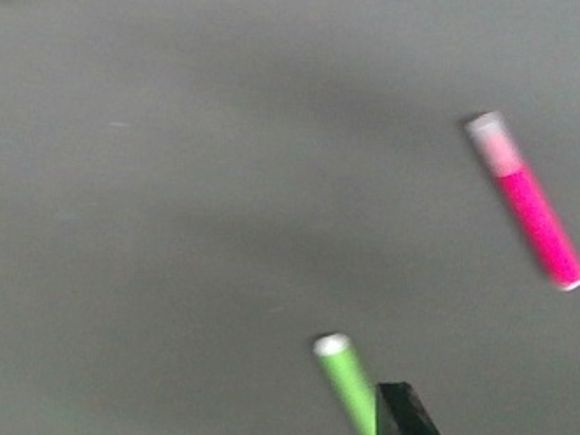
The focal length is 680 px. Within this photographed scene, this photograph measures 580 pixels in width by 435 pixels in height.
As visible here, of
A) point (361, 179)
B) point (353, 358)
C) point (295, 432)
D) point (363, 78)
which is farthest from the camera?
point (295, 432)

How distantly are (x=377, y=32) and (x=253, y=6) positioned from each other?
0.228ft

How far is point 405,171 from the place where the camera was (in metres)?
0.414

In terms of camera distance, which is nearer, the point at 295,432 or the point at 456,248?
the point at 456,248

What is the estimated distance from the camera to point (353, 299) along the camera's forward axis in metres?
0.456

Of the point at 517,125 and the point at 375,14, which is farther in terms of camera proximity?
the point at 517,125

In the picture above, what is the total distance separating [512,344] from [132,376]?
26.2 cm

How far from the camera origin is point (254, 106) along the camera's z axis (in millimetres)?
386

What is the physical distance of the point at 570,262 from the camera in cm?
44.9

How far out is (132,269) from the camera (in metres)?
0.432

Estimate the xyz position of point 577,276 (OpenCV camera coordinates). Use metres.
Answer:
(0.182, 0.037, 0.456)

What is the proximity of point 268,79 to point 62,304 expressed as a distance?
20.3 cm

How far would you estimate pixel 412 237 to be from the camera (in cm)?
43.7

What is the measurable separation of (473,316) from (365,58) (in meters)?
0.196

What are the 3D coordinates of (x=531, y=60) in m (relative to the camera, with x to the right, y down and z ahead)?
(0.134, -0.088, 0.386)

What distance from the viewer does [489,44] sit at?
0.380 metres

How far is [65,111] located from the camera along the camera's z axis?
1.240 ft

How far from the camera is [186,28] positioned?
1.183 ft

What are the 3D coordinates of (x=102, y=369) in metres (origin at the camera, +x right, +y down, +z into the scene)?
(-0.131, 0.105, 0.470)

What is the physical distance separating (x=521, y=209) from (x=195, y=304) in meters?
0.213

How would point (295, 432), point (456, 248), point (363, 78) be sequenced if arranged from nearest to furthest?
point (363, 78), point (456, 248), point (295, 432)

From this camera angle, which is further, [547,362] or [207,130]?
[547,362]

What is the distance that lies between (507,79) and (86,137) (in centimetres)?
24.3
